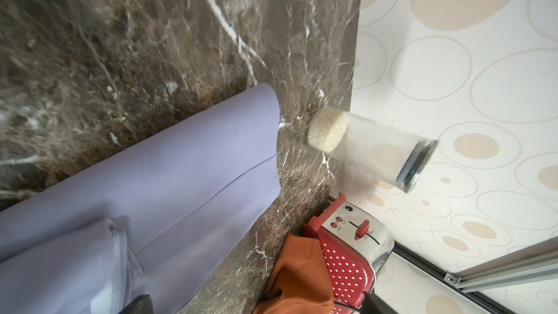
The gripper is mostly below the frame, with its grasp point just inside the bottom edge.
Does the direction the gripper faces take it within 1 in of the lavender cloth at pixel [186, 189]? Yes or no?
No
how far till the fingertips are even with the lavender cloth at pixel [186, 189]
8.8 cm along the approach axis.
